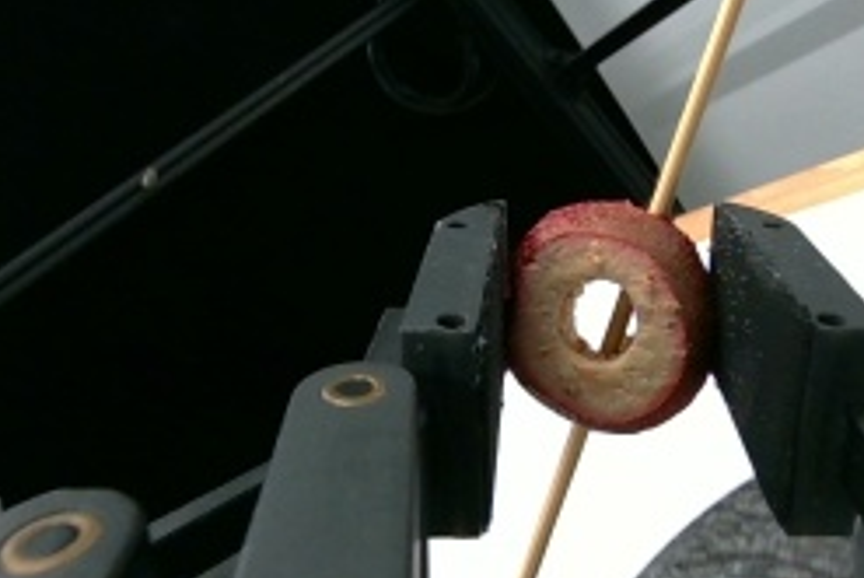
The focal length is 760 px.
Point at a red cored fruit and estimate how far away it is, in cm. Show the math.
Position in the image: (596, 239)
Endpoints: (602, 430), (621, 203)
Size in pixels = √((621 − 602)² + (430 − 203)²) = 228 px
Real size ≈ 3.2 cm
Depth = focal length × real size ÷ size in pixels = 760 × 3.2 ÷ 228 = 10.7 cm
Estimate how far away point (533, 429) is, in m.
0.49
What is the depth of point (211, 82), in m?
1.31
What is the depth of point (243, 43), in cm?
135.4
